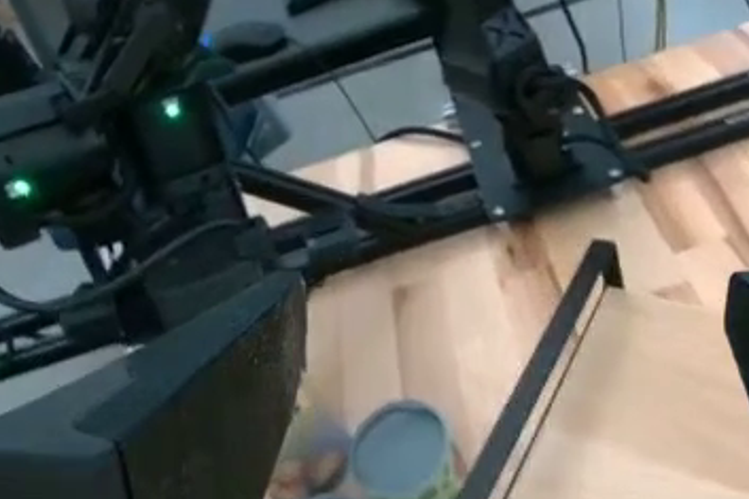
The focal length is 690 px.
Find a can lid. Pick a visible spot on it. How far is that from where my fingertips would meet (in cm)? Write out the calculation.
Where the fingertips would meet: pixel (528, 295), depth ≈ 10.9 cm
Can lid: pixel (404, 446), depth ≈ 42.5 cm
Ahead = object depth − fingertip depth = 42.5 − 10.9 = 31.6 cm
Right of the fingertips ≈ -4.6 cm
Down from the fingertips ≈ 14.8 cm
Straight-line distance = √(ahead² + right² + down²) = √(31.6² + (-4.6)² + 14.8²) = 35.2 cm
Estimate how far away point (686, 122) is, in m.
0.66
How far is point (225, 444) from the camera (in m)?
0.08
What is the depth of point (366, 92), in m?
2.35
